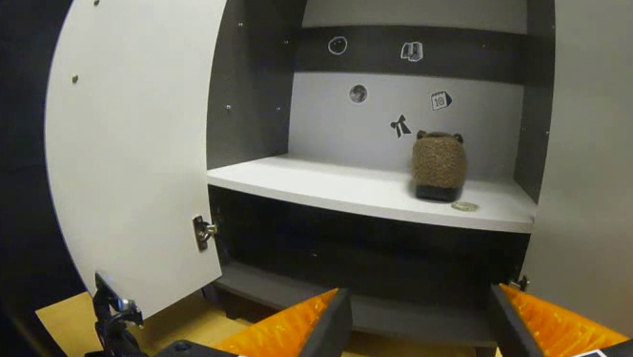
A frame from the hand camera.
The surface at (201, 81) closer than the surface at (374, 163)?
Yes
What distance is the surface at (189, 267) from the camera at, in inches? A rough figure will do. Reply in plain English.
Estimated at 17 inches.
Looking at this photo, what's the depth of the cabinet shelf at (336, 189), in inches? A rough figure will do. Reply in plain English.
Roughly 17 inches.
